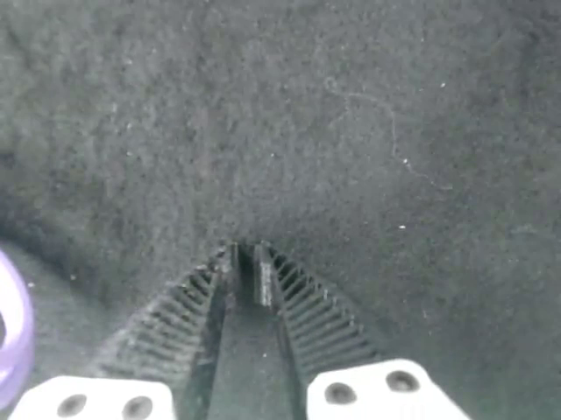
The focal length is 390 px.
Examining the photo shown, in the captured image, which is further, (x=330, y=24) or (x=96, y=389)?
(x=330, y=24)

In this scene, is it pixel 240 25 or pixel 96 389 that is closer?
pixel 96 389

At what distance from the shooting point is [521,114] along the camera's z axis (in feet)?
0.426

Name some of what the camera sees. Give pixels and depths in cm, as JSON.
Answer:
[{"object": "black fuzzy worktop", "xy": [158, 105], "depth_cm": 12.8}, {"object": "thin hair", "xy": [393, 133], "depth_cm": 13.1}]

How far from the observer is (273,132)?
0.130 meters

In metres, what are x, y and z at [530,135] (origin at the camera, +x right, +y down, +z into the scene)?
(0.080, -0.025, 0.131)

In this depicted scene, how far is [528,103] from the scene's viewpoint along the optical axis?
0.129 meters

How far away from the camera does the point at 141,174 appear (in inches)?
5.22

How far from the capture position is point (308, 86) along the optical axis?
0.422ft

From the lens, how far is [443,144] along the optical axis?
0.431 ft

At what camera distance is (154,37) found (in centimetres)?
12.5

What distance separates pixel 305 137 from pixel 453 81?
2.00 inches

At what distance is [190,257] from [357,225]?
5.8 cm

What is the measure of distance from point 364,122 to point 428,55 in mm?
29

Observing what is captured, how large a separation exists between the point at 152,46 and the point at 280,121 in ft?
0.152

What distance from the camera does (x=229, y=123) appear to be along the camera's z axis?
12.9 centimetres

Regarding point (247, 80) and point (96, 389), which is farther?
point (247, 80)

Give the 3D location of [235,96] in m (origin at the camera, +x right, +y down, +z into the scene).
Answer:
(-0.017, -0.037, 0.128)
